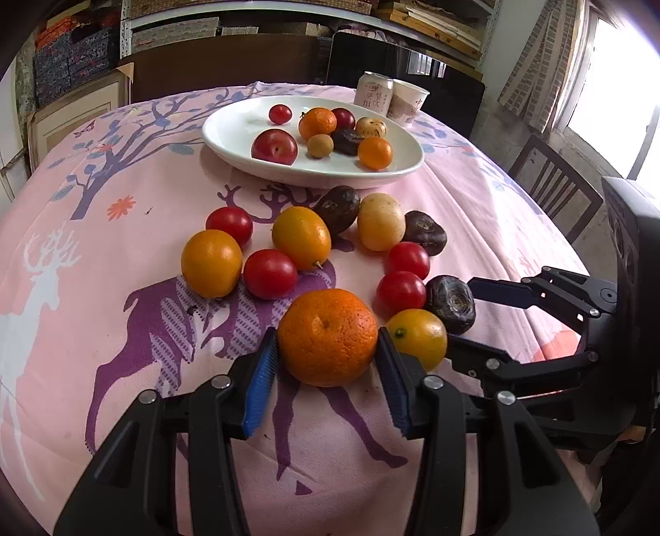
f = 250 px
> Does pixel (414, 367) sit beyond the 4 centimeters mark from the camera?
yep
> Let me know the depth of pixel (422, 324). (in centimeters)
Maybe 12.0 centimeters.
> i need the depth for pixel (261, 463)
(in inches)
I'd say 3.6 inches.
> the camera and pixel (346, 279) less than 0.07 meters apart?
nope
